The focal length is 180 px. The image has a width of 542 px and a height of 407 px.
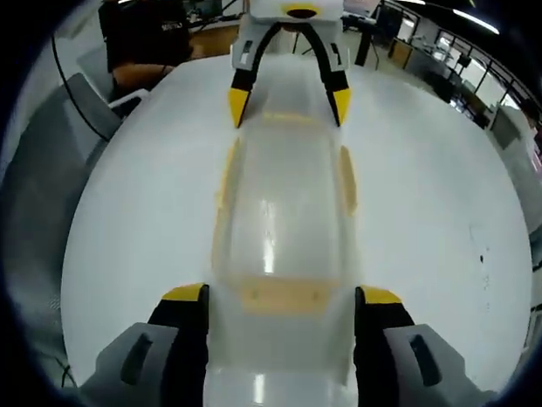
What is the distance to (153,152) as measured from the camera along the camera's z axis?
0.190m

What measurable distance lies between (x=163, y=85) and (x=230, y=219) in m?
0.366

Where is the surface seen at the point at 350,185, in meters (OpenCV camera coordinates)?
(0.075, -0.017, 0.165)

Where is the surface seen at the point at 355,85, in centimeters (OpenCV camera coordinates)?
(16.1, -23.0, 27.7)

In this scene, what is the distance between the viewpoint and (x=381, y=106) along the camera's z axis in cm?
24.5

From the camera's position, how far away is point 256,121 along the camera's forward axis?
0.207m

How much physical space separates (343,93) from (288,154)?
3.83 inches

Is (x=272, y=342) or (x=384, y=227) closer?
(x=272, y=342)

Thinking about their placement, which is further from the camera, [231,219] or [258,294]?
[231,219]

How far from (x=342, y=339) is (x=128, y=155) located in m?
0.312

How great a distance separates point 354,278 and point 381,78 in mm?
475

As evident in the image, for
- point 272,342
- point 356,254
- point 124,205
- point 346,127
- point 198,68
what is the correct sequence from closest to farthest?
point 272,342, point 356,254, point 124,205, point 346,127, point 198,68

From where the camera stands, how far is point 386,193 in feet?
0.529

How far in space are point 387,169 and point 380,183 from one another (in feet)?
0.091

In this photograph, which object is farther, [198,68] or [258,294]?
[198,68]

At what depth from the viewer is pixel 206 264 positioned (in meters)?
0.133

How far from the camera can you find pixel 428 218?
0.483 feet

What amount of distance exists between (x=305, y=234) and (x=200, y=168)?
0.120m

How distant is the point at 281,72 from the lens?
0.287 meters

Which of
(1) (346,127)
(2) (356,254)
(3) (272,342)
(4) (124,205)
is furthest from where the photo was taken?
(1) (346,127)

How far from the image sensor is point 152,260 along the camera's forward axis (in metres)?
0.132

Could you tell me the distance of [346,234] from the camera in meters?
0.142

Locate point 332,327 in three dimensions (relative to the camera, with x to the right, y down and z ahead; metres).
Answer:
(0.044, 0.091, 0.108)
